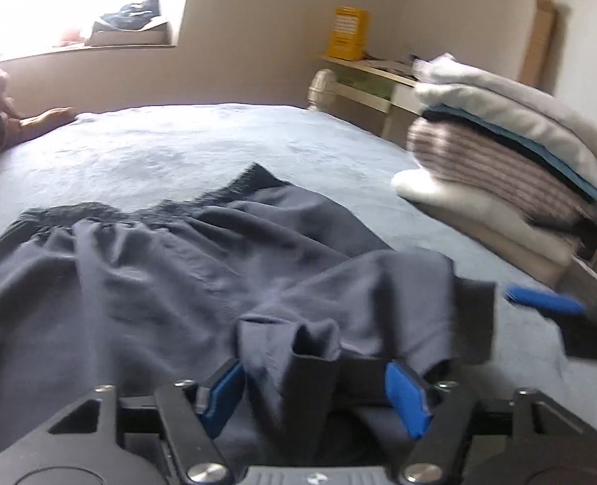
The surface at <519, 422> appears at a camera distance of 68 mm.
In terms of distance to the camera, between the blue bedcover @ <195, 142> and the surface at <329, 368> the larger belongs to the blue bedcover @ <195, 142>.
Looking through the camera, the surface at <132, 333> is about 204 mm away.
The surface at <336, 180> lies at roughly 557 mm from the camera.
From the viewpoint of this photo, the surface at <485, 234> is 501 mm away.
The range from the camera to the surface at <471, 411> is 77 mm.
